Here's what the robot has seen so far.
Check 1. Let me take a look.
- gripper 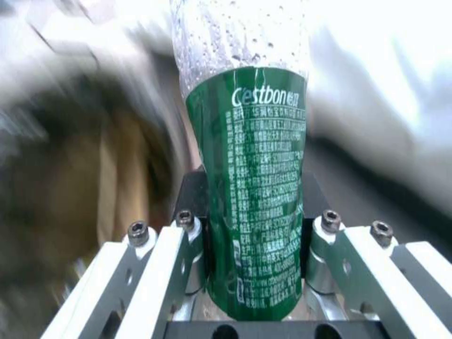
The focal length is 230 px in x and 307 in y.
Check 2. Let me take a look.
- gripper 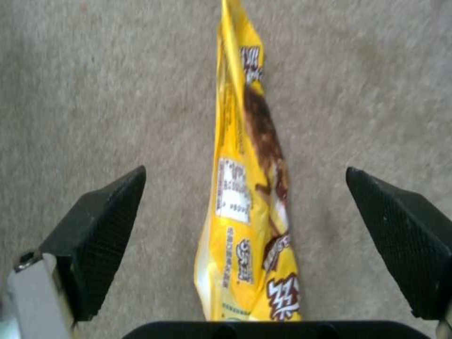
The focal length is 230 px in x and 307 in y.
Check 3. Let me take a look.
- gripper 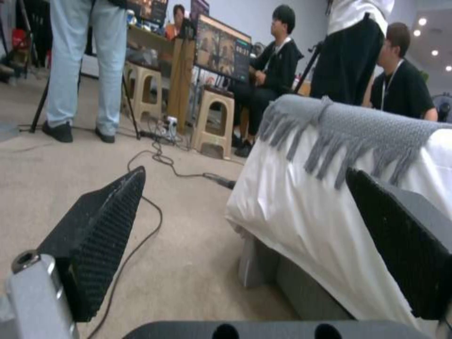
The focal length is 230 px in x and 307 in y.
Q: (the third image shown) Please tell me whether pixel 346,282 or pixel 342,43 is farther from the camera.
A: My answer is pixel 342,43.
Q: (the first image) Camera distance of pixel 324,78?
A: Looks like 39.8 centimeters.
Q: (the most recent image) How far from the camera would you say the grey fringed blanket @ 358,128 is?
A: The camera is 48.7 centimeters from the grey fringed blanket @ 358,128.
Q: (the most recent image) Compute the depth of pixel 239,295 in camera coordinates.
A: Somewhere near 75.9 centimeters.
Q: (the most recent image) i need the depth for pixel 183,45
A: Estimated at 209.2 centimeters.
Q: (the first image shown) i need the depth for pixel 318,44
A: Its depth is about 38.1 centimeters.
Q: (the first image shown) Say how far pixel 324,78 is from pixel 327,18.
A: That's roughly 7.3 centimeters.
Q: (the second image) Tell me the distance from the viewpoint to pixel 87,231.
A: It's 7.6 centimeters away.
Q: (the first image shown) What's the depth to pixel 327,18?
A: Looks like 35.7 centimeters.
